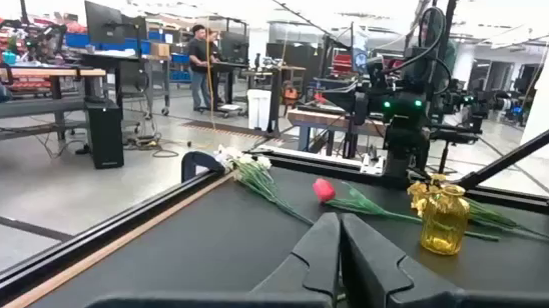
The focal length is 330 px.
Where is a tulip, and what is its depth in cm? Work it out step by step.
Location: (325, 189)
Edges: (318, 178), (329, 200)
Size in pixels = sqrt((329 - 318)^2 + (200 - 178)^2) = 25 px
Actual size: about 4.9 cm
Distance = focal length * actual size / size in pixels = 330 * 4.9 / 25 = 64.7 cm
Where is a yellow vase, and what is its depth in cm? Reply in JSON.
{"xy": [442, 216], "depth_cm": 46.9}
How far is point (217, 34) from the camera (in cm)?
502.1
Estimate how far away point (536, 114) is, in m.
4.144
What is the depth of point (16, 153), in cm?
324.3
